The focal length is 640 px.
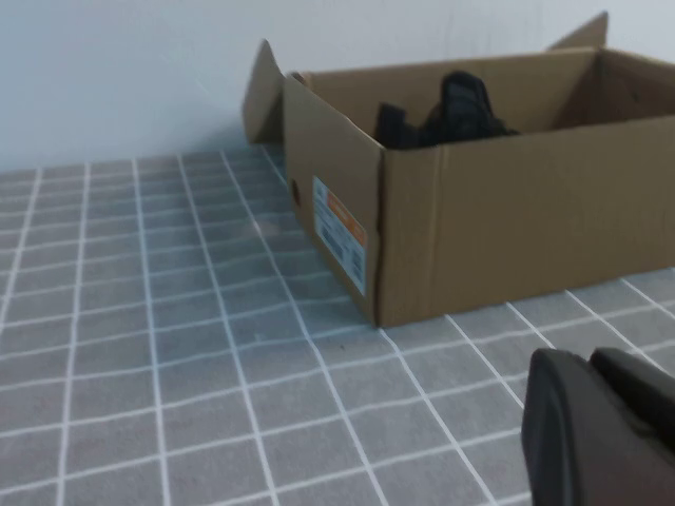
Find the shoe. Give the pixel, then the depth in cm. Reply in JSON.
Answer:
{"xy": [448, 111], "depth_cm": 51.5}

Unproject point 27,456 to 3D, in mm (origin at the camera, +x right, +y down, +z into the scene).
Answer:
(-155, 97, 328)

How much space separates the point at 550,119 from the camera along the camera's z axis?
0.63 meters

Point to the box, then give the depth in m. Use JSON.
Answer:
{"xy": [506, 233], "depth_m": 0.412}

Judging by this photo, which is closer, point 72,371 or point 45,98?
point 72,371

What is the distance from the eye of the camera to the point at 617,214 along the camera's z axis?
437 millimetres

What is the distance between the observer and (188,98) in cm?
70.5

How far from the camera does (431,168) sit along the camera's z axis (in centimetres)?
36.8

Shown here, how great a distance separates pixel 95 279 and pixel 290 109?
204mm

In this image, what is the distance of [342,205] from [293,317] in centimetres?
8.5

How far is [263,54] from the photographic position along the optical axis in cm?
57.8

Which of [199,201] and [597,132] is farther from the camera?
[199,201]

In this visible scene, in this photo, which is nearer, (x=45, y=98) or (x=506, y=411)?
(x=506, y=411)

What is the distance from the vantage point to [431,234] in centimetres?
39.3

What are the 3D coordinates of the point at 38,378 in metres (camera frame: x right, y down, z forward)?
(-0.174, 0.066, 0.381)

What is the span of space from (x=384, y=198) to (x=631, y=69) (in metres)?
0.34

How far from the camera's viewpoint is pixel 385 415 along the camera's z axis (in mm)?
352

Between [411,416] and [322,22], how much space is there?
0.50 meters

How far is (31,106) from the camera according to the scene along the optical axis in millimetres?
659
